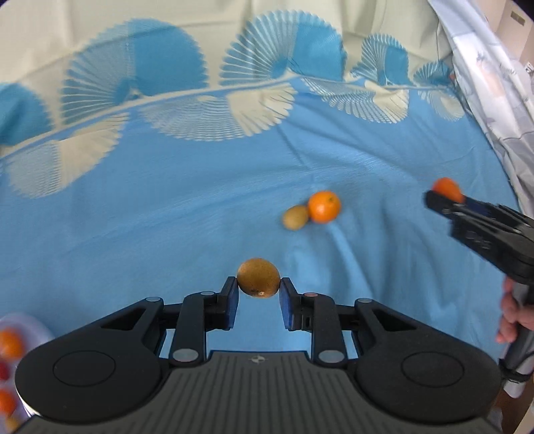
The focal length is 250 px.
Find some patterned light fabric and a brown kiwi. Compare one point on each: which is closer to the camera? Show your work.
Patterned light fabric: at (162, 131), depth ~ 34.2 cm
Brown kiwi: at (258, 277), depth ~ 12.8 cm
Compare the depths: 12.8 < 34.2
Closer: brown kiwi
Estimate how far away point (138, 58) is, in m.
0.31
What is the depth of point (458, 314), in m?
0.22
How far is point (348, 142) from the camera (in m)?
0.36
